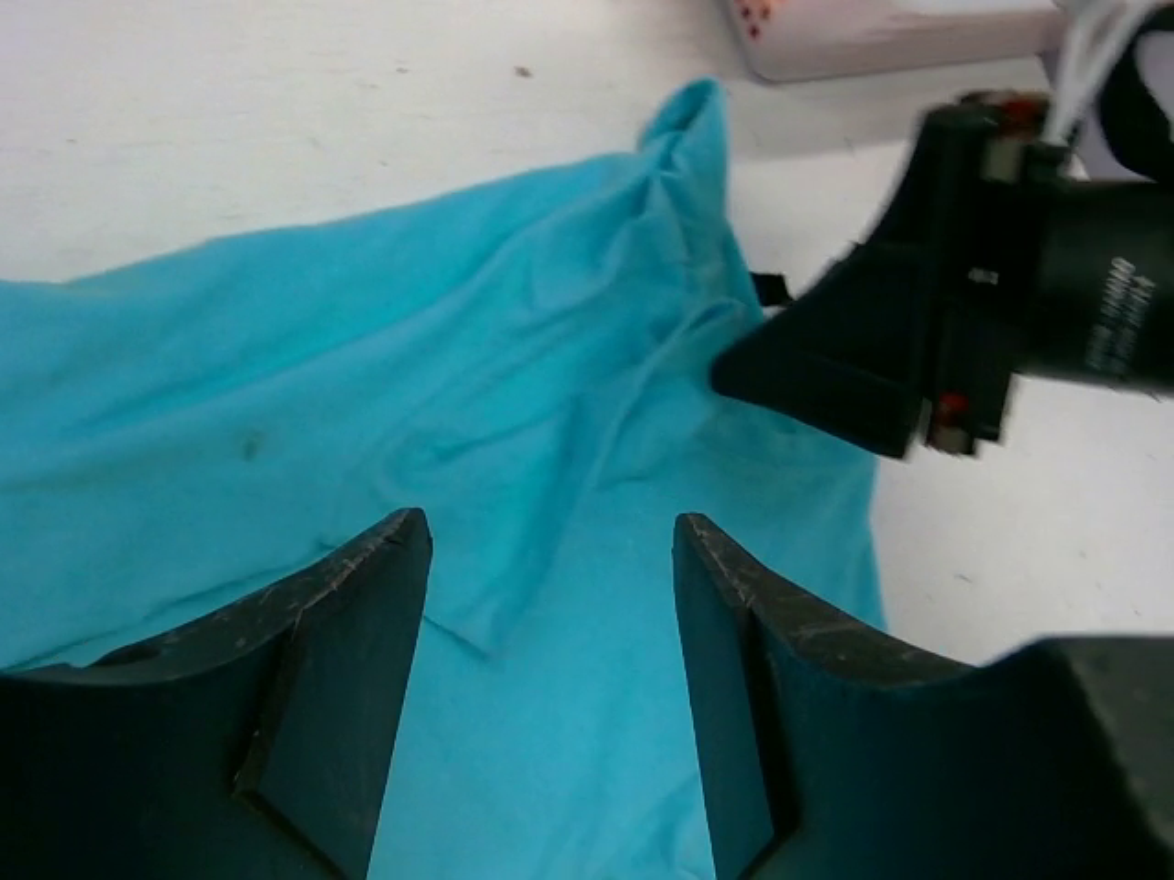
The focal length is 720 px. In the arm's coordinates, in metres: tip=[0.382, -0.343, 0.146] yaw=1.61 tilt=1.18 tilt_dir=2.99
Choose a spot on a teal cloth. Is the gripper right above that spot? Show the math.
Teal cloth: at (487, 356)
Going straight down, the gripper lands at: (422, 573)
Gap right in the picture ≈ 0.019 m
Gap up in the picture ≈ 0.084 m
Picture right, in the arm's axes = (cos(yaw), sin(yaw)) = (cos(1.61), sin(1.61)) = (-0.039, 0.999)
Picture up, in the arm's axes = (-sin(yaw), cos(yaw)) = (-0.999, -0.039)
Move = gap right * picture right + gap up * picture up = 0.019 * (-0.039, 0.999) + 0.084 * (-0.999, -0.039) = (-0.085, 0.016) m
Target = tip + move = (0.382, -0.343) + (-0.085, 0.016) = (0.297, -0.327) m
Distance to move = sqrt((-0.085)^2 + 0.016^2) = 0.086 m
Lined up (within 0.02 m)? 0.086 >= 0.02, so no
